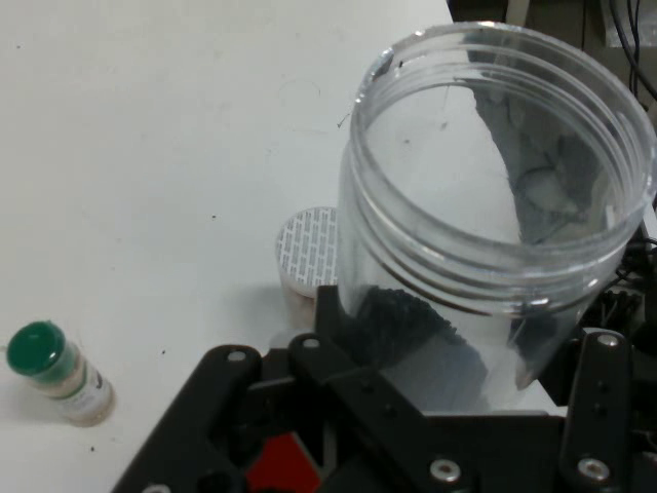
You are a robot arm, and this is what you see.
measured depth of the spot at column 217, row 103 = 66.0 centimeters
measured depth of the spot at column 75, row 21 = 73.7 centimeters
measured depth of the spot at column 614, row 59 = 143.4 centimeters
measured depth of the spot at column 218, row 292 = 53.5 centimeters
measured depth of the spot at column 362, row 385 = 11.8 centimeters
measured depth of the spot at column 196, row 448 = 10.5 centimeters
